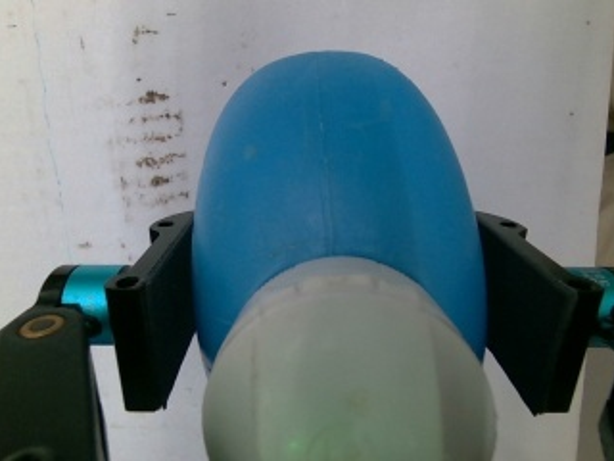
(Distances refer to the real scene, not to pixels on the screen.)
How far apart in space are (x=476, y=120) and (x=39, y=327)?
21.5 centimetres

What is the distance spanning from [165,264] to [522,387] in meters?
0.078

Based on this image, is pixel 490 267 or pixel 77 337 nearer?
pixel 77 337

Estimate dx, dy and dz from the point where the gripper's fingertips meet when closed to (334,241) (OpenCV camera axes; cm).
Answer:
(-0.1, -0.6, -3.6)

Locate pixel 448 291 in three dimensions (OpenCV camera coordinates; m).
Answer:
(0.027, 0.012, 0.082)

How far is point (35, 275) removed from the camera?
24.4cm

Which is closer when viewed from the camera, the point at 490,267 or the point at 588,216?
the point at 490,267

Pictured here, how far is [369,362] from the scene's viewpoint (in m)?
0.053

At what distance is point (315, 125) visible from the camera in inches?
3.37

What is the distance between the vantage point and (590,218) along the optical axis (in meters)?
0.228

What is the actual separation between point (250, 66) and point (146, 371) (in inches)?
7.04

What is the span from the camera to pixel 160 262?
3.25 inches

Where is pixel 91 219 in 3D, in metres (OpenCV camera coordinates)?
(-0.125, -0.006, 0.237)

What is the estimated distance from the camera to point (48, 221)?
23.8cm

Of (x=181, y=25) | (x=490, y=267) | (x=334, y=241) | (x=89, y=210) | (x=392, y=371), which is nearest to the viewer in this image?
(x=392, y=371)

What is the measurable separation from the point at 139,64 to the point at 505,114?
195 millimetres

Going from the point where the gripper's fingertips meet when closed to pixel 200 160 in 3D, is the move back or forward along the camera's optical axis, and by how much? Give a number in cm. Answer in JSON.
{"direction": "forward", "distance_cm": 11.4}

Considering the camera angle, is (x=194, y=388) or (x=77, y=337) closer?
(x=77, y=337)

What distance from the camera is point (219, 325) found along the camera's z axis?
0.082m

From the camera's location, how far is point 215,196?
0.286 feet

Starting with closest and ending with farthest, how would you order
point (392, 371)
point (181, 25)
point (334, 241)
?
point (392, 371) → point (334, 241) → point (181, 25)

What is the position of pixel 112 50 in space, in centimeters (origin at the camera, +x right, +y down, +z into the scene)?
(-10.4, -9.6, 21.8)

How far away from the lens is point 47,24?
8.52 inches

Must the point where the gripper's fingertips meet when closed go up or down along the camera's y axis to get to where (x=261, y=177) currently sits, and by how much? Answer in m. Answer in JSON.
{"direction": "up", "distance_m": 0.018}

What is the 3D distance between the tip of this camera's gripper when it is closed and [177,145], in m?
0.148

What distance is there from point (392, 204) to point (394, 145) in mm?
13

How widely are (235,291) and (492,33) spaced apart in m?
0.202
